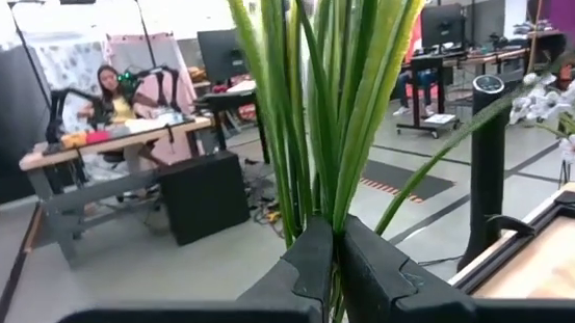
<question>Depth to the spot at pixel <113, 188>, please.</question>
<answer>2.54 m</answer>
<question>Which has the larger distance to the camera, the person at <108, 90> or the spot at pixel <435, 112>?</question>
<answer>the spot at pixel <435, 112></answer>
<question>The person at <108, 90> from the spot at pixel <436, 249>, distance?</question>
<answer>2.95 m</answer>
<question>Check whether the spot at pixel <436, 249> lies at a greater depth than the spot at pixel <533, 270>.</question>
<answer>yep</answer>
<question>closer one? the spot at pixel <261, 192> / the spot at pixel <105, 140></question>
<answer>the spot at pixel <105, 140></answer>
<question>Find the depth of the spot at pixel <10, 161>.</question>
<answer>3.78 m</answer>
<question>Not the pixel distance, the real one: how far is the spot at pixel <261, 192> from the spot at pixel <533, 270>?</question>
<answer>2.92 m</answer>
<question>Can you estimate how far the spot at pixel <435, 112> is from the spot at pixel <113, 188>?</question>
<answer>4.02 m</answer>
